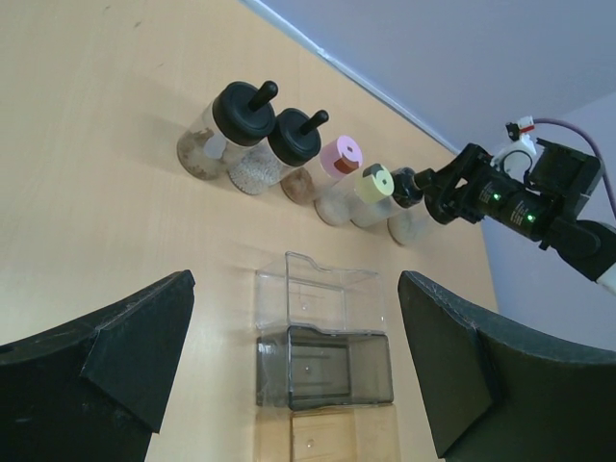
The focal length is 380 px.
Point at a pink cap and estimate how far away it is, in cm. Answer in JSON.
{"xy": [341, 158], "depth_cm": 45.7}
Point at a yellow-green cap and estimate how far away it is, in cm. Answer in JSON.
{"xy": [375, 182], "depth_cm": 49.2}
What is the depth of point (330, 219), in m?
0.56
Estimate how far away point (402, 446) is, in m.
0.53
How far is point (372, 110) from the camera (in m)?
0.76
